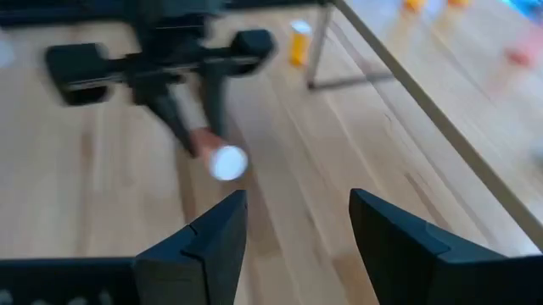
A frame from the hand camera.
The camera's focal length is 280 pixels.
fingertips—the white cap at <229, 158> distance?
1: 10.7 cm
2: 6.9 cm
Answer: 1
